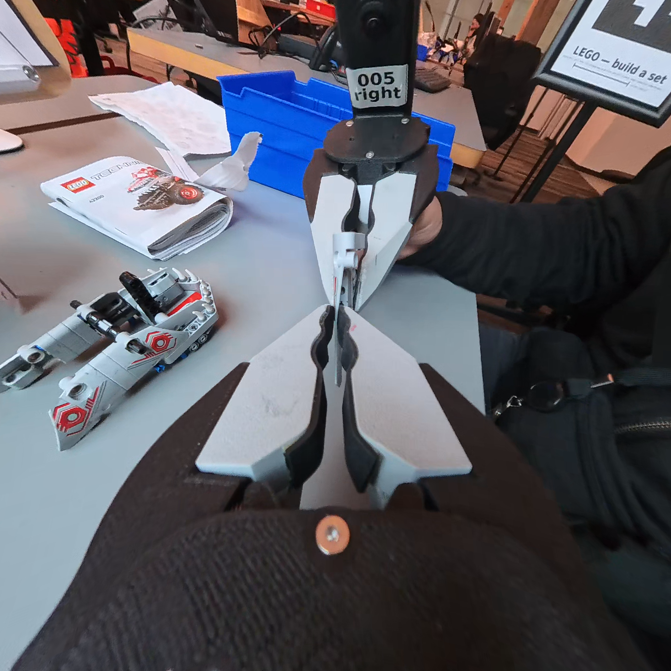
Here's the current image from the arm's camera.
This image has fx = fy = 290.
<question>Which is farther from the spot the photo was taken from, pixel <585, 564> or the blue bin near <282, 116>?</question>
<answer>The blue bin near <282, 116>.</answer>
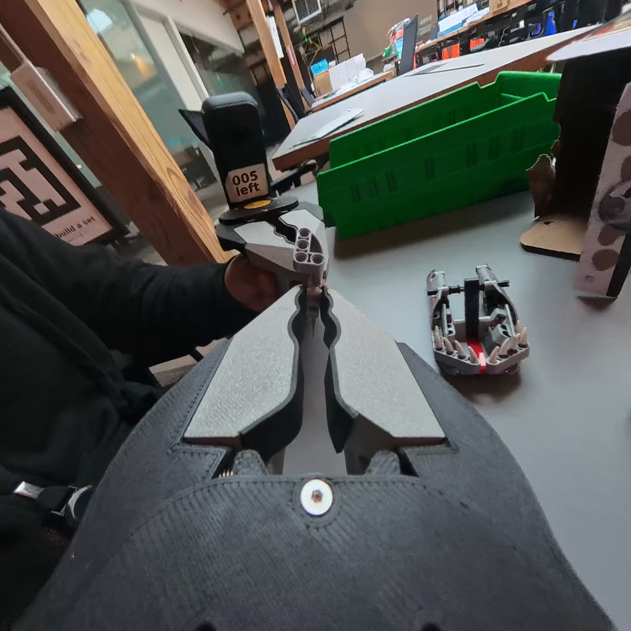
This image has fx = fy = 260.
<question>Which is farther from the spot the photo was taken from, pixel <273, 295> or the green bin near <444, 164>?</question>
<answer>The green bin near <444, 164>.</answer>
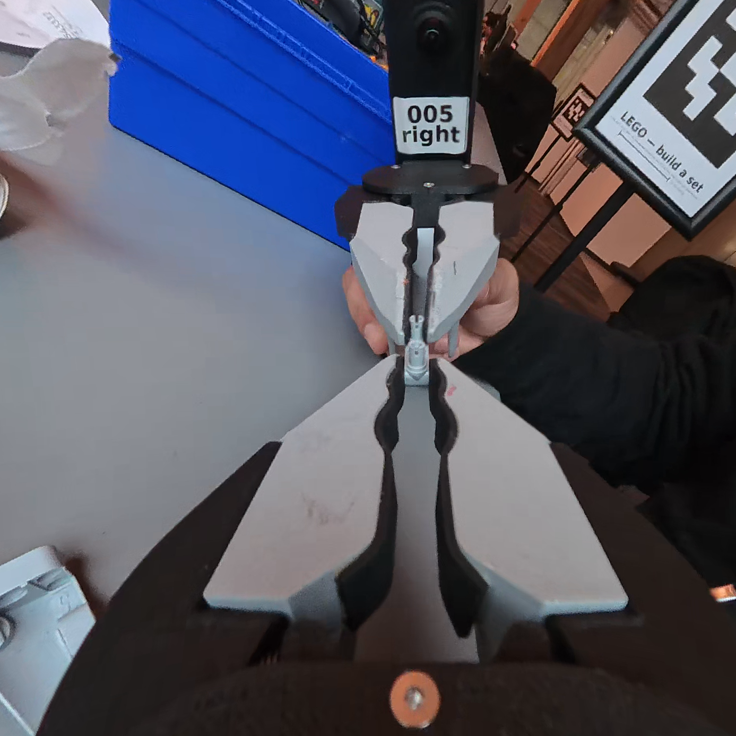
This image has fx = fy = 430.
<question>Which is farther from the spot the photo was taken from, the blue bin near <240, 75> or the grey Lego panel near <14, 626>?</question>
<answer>The blue bin.</answer>
